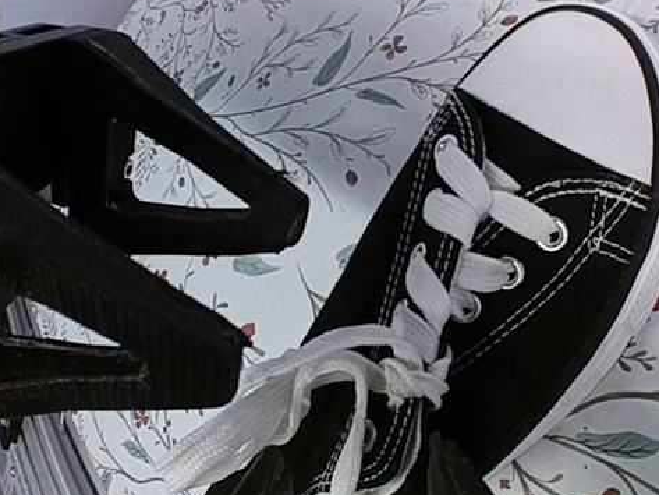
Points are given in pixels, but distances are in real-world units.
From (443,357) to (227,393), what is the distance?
0.06m

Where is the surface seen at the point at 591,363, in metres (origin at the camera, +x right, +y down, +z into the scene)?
(0.068, 0.031, 0.110)

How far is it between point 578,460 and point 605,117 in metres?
0.10

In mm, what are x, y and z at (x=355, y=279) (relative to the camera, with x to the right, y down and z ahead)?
(8, 10, 152)

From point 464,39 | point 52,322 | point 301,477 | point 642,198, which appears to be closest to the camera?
point 642,198

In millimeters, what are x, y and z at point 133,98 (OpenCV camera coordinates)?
(-50, -37, 110)

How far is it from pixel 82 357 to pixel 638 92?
0.15 metres

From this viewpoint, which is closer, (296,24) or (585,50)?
(585,50)

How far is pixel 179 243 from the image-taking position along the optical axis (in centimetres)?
13.1

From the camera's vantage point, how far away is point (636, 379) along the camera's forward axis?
0.12 meters

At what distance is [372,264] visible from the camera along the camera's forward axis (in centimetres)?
15.0

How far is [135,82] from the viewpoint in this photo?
4.26 inches

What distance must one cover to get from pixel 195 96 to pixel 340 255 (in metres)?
0.18

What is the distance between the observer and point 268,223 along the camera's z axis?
122 millimetres

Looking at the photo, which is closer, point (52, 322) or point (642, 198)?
point (642, 198)

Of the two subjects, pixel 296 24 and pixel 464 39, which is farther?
pixel 296 24

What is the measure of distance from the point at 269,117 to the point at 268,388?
0.568 ft

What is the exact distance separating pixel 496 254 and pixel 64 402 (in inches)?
4.38

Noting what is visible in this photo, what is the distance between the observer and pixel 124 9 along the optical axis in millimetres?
536

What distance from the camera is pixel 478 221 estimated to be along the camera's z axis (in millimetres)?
124

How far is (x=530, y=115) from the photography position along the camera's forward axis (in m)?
0.12

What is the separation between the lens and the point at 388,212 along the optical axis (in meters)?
0.15

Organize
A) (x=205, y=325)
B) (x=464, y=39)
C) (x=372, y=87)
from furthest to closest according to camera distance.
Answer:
(x=372, y=87) → (x=464, y=39) → (x=205, y=325)
